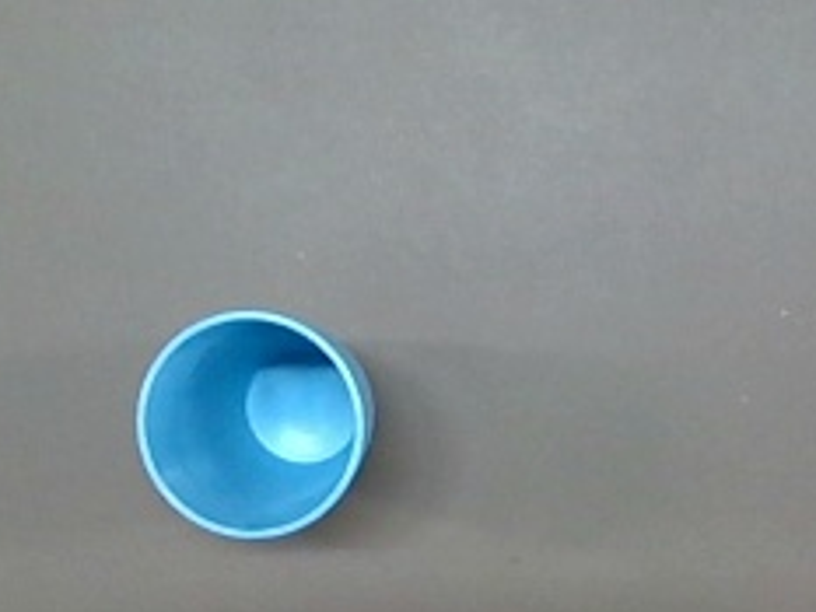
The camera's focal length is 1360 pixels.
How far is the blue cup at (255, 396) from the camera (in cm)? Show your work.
True size ~ 8.8 cm
Opposite edges: (255, 312), (255, 536)
Apparent size = 536 - 312 = 224 px
Distance = focal length * true size / apparent size = 1360 * 8.8 / 224 = 53.4 cm
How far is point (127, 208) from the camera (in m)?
0.56
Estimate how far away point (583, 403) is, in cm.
57.5
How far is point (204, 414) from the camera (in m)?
0.55
